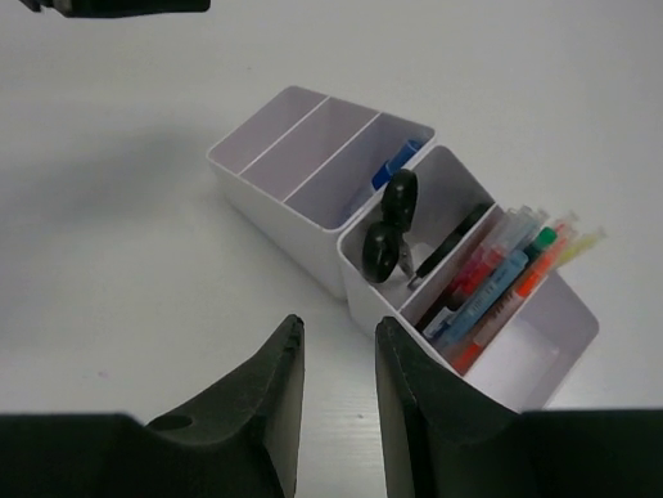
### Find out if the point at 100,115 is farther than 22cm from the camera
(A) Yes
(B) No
A

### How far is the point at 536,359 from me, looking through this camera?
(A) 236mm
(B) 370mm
B

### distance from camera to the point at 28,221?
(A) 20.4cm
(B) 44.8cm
B

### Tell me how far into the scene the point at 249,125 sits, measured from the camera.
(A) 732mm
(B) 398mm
B

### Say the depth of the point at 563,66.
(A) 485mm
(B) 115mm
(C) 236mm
A

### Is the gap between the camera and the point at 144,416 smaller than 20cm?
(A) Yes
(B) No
B

